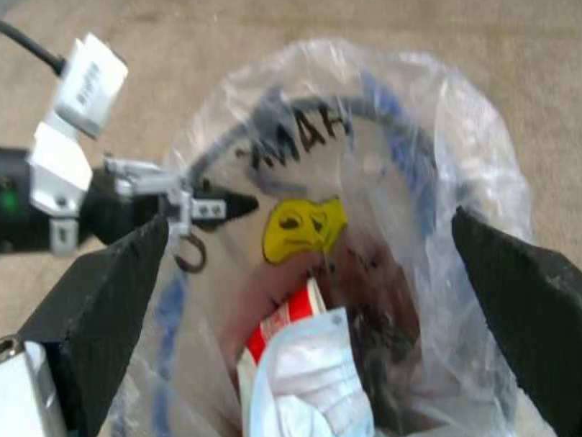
> Say the depth of point <177, 21>. Give it in millimeters. No need to be exact.
1164
> Estimate the camera's range to point <216, 57>. Give it in millimeters. No need to be exact.
1031
> Hey, which is nearer the camera, point <255, 46> or point <14, 182>?
point <14, 182>
> Is it point <293, 24> or point <200, 242> that's closer to the camera?
point <200, 242>
> How far into the scene is point <188, 17>, counting from the camera (millimeters)? No need to be exact.
1167
> Measure how far point <216, 57> and point <188, 17> are from each other. Give it in millimeters. No need to be exact.
235
> How far is point <293, 24> from point <200, 242> (millimeters)? No need to be exact.
921
